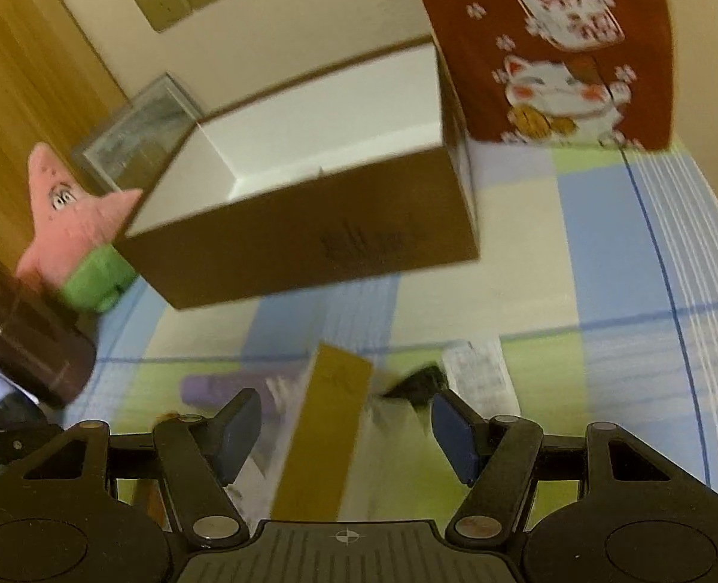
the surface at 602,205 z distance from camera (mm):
350
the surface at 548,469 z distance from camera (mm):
84
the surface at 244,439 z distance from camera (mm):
113
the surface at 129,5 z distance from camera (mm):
560
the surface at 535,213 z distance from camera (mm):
376
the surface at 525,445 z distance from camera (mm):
82
